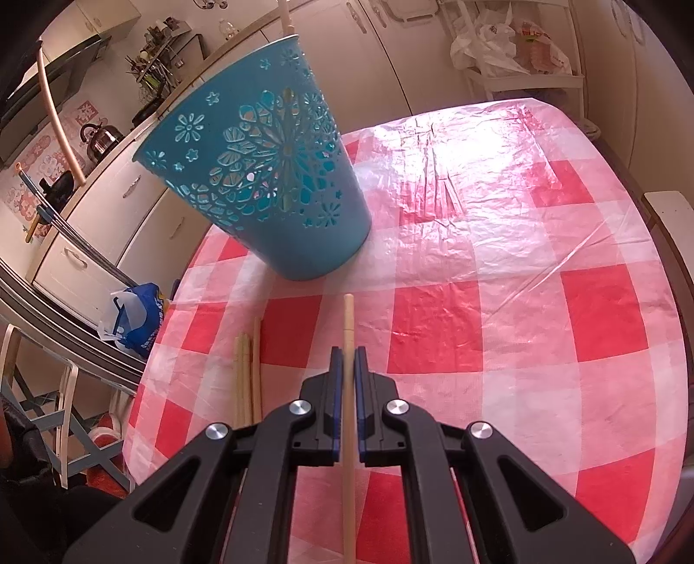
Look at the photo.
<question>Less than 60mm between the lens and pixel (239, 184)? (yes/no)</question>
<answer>no</answer>
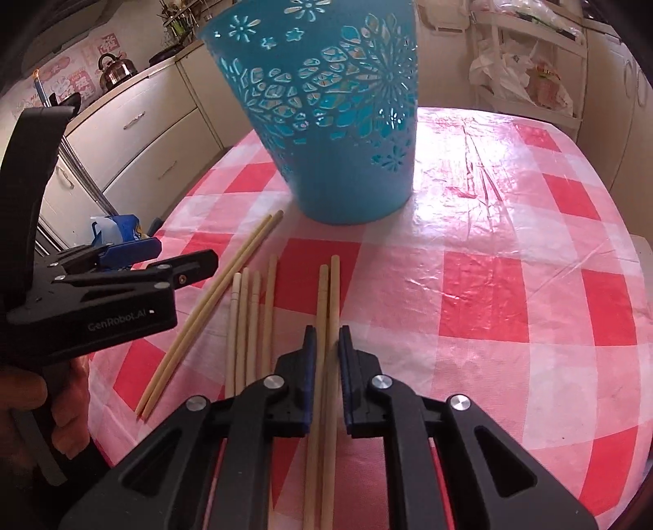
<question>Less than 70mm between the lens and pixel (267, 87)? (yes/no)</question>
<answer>no</answer>
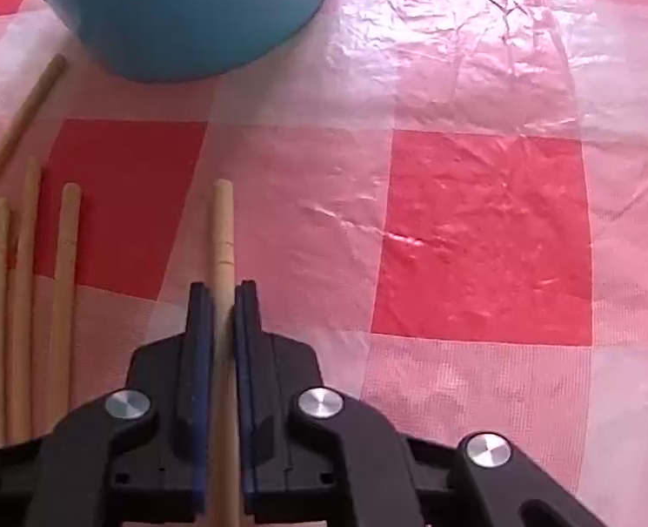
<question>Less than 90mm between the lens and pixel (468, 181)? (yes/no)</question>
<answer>no</answer>
